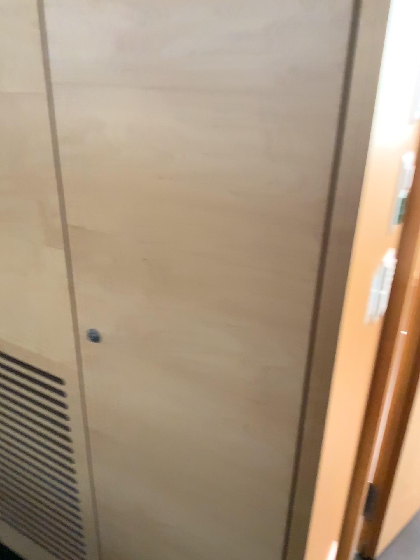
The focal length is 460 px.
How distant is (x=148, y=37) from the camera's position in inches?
27.7

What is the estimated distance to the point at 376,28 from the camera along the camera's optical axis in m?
0.55

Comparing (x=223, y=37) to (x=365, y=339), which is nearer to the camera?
(x=223, y=37)

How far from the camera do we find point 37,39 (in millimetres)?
814

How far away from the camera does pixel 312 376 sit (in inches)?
29.9

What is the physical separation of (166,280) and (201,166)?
23 centimetres

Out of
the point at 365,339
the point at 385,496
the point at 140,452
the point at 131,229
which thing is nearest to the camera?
the point at 131,229

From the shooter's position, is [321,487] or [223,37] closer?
[223,37]

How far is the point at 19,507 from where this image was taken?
1.52 meters

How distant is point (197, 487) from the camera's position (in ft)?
3.32

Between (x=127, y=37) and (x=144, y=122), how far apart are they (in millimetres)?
128

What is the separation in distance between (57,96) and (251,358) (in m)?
0.58

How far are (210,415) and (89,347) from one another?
32cm

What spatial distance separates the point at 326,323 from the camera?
720 mm

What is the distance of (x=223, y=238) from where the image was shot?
2.50 ft

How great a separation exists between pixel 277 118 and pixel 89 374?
72 centimetres

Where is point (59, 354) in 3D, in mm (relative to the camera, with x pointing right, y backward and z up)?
(-358, -1109, -192)

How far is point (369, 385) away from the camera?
1257 millimetres

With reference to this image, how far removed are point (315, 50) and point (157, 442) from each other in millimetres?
826

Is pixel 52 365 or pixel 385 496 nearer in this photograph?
pixel 52 365

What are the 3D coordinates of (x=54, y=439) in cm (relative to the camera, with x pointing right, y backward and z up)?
(-42, -126, -45)

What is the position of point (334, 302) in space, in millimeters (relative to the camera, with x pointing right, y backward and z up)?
(190, -702, -42)

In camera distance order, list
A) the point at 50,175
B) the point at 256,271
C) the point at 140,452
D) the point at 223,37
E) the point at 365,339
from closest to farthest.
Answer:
the point at 223,37
the point at 256,271
the point at 50,175
the point at 365,339
the point at 140,452
